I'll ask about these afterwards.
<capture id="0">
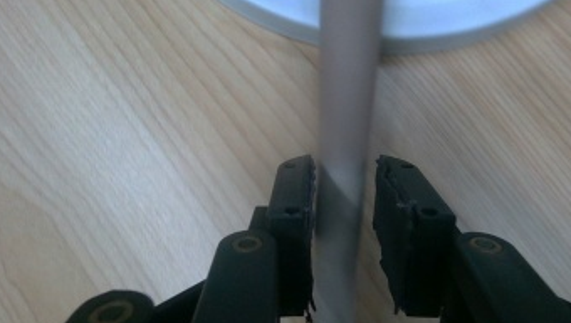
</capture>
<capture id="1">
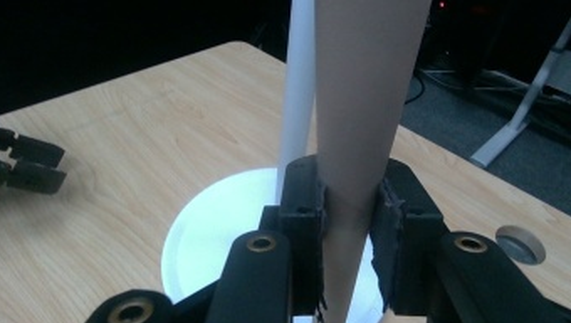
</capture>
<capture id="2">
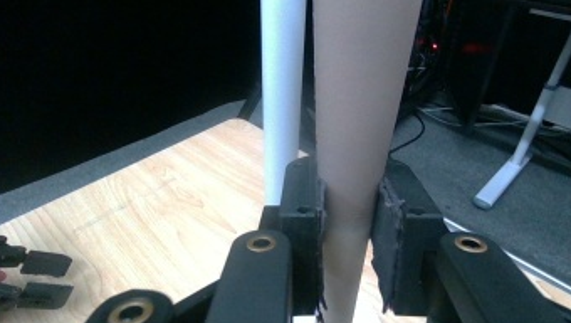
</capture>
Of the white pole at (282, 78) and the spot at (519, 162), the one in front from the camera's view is the white pole at (282, 78).
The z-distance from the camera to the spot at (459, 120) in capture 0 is 13.0 cm.
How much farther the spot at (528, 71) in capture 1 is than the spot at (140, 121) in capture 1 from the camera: 138.3 cm.
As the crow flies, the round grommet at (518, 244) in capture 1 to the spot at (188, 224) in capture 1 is 34.0 cm.
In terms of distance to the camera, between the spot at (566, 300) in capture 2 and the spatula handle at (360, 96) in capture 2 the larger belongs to the spot at (566, 300) in capture 2.
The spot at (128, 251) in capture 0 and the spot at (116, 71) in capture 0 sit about 6.5 cm from each other.
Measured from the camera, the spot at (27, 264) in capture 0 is 12.9 cm away.
